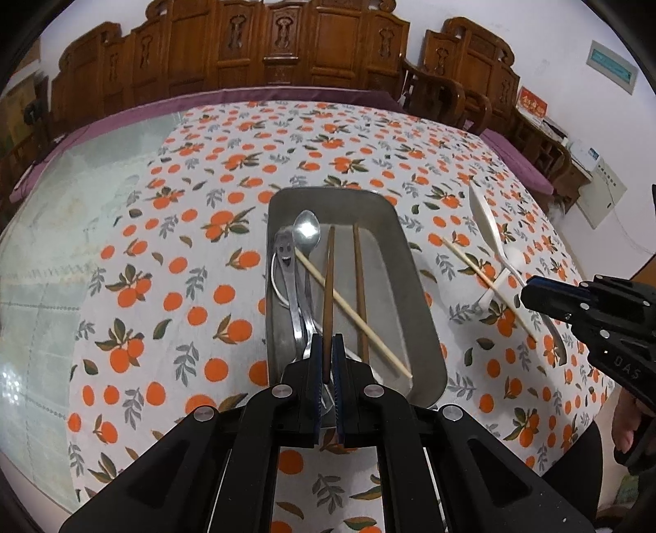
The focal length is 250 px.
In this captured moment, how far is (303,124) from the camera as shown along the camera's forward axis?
435mm

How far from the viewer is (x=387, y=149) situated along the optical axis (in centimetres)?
42.0

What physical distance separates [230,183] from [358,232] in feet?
0.614

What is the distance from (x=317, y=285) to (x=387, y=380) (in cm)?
10.9

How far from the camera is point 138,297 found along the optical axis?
20.6 cm

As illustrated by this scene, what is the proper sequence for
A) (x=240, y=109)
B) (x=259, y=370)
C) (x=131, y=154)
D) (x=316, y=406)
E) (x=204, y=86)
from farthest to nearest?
(x=204, y=86), (x=240, y=109), (x=131, y=154), (x=259, y=370), (x=316, y=406)

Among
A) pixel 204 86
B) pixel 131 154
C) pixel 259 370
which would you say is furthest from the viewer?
pixel 204 86

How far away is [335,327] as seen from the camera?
0.218 meters

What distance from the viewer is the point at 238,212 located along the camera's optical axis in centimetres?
28.2

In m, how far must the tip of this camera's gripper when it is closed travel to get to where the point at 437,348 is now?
0.093

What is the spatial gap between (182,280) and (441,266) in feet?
0.951

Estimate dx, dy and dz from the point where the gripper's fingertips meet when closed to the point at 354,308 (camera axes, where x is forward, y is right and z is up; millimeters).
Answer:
(103, 25, 8)

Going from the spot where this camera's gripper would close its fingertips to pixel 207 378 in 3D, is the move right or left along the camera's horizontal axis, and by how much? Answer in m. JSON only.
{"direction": "left", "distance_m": 0.100}

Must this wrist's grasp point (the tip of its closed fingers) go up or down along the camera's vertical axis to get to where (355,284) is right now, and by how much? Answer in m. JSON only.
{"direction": "up", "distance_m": 0.029}

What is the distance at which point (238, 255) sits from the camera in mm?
250

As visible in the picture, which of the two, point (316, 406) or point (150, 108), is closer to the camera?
point (316, 406)

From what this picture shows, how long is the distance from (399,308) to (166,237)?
270mm

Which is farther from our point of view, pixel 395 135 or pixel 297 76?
pixel 297 76

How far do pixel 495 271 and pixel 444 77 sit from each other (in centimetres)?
78.5

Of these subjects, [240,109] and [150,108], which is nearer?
[240,109]

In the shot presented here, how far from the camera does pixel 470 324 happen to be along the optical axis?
24.4cm

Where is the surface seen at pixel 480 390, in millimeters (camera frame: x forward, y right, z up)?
(204, 156, -113)

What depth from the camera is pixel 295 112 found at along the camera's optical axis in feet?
1.530

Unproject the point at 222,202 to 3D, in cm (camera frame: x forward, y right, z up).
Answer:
(28.8, -13.2, 9.6)

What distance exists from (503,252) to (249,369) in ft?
0.712

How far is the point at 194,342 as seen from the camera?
0.196 m

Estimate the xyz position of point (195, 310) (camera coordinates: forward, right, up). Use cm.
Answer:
(21.1, -12.3, -3.0)
